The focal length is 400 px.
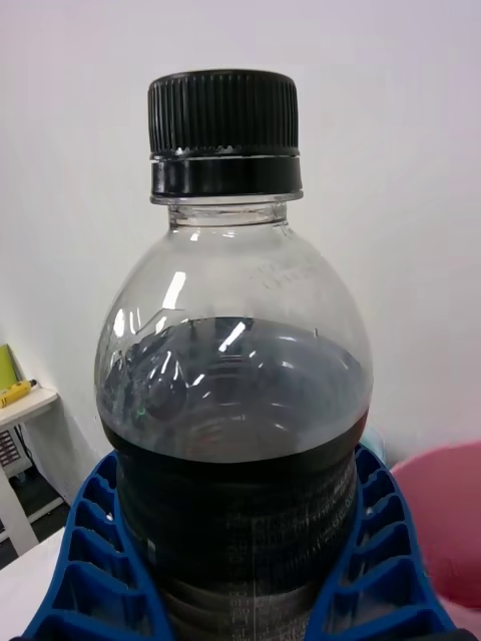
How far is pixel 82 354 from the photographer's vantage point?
3.529 ft

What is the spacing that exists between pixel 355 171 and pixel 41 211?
81.4cm

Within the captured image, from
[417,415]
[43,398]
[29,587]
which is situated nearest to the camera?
[417,415]

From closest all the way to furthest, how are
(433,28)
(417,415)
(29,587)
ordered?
(433,28) < (417,415) < (29,587)

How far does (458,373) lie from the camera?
335mm

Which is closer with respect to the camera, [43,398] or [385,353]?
[385,353]

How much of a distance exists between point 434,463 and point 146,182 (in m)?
0.505

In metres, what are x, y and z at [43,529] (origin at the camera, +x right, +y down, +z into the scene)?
(-0.959, 1.025, 1.937)

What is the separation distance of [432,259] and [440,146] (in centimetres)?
8.5

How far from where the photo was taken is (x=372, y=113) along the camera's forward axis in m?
0.311

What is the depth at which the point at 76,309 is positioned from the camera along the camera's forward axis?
3.209 ft

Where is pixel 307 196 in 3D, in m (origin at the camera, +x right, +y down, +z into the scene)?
(0.069, -0.123, 0.381)

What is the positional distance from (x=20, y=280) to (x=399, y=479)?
4.095 feet

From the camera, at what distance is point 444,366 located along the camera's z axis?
0.342m

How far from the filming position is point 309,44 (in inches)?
12.95

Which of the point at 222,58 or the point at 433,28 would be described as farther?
the point at 222,58

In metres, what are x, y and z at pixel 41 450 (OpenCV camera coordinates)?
(-1.011, 0.659, 2.029)

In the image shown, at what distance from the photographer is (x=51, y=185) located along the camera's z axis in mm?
828

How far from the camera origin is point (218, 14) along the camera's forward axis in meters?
0.384

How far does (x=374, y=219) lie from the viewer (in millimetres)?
341

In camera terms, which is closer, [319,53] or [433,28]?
[433,28]

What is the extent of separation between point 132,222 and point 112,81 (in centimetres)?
20.0

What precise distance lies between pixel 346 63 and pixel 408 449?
1.181 feet
